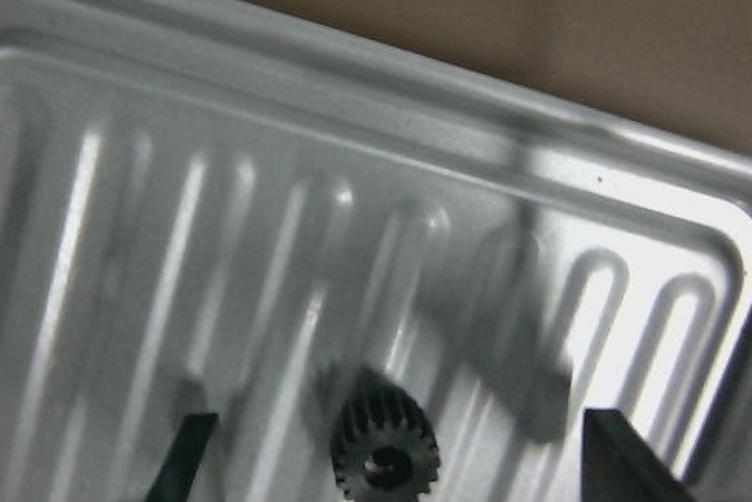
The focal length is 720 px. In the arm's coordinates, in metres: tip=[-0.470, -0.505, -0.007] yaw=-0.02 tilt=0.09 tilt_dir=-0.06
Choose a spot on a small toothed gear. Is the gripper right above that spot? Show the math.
Small toothed gear: pixel (384, 450)
Spot straight below the gripper: (398, 439)
Error right in the image ~ -0.006 m
Error up in the image ~ 0.007 m
Image right, in the arm's axes = (cos(yaw), sin(yaw)) = (cos(-0.02), sin(-0.02)) = (1.000, -0.020)
Image up, in the arm's axes = (-sin(yaw), cos(yaw)) = (0.020, 1.000)
Move = error right * image right + error up * image up = -0.006 * (1.000, -0.020) + 0.007 * (0.020, 1.000) = (-0.006, 0.007) m
New position = tip + move = (-0.470, -0.505) + (-0.006, 0.007) = (-0.476, -0.498) m
Distance to move = sqrt((-0.006)**2 + 0.007**2) = 0.009 m
Lined up (within 0.02 m)? 0.009 < 0.02, so yes
